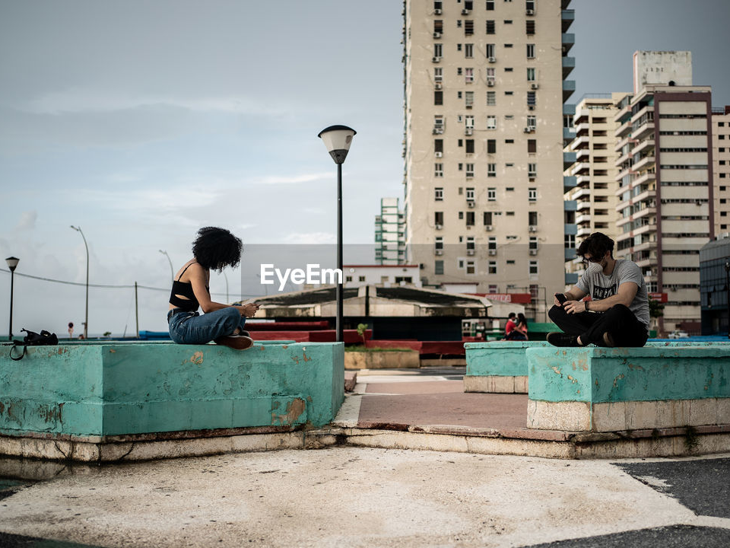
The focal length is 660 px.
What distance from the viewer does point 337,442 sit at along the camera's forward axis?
6004 millimetres

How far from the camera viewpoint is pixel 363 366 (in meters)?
19.9

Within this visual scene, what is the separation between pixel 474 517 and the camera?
3.77 meters

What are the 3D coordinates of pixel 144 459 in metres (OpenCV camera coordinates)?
(-1.78, 1.49, 5.38)

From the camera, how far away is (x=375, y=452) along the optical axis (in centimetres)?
572

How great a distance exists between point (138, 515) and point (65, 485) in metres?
1.10

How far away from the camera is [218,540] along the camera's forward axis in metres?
3.43

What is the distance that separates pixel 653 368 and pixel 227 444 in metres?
3.68

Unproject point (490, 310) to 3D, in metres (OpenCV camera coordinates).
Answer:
(6.62, 1.89, 34.39)

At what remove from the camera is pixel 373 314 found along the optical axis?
31175 millimetres

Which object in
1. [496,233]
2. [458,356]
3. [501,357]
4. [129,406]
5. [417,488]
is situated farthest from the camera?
[496,233]

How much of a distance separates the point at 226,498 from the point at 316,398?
6.25 ft

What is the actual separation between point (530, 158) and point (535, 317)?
56.6 ft

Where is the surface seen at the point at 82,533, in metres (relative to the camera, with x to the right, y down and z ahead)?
(-1.51, 1.39, 3.58)

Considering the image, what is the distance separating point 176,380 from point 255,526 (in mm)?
2201

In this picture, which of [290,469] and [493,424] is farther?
[493,424]

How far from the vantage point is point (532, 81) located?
7105 cm

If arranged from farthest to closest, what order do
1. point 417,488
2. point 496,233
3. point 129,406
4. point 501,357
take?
point 496,233 → point 501,357 → point 129,406 → point 417,488

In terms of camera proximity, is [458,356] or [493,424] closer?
[493,424]

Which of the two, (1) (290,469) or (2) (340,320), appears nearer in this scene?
(1) (290,469)

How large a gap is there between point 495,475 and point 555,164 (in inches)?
2787

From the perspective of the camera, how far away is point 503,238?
7122cm

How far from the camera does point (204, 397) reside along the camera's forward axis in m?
5.65
